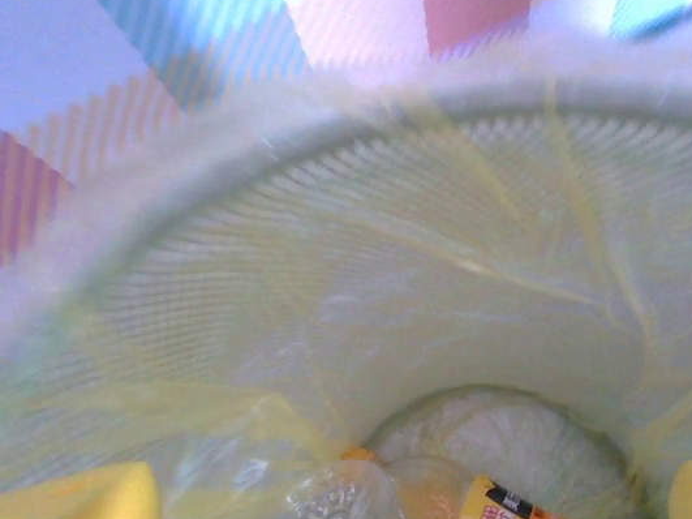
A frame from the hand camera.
tcp to the yellow liner at pixel (197, 412) along the approach axis, how far
0.059m
How big is the sideways gap from the hand to the yellow liner at pixel (197, 412), and which way?
0.067m to the left
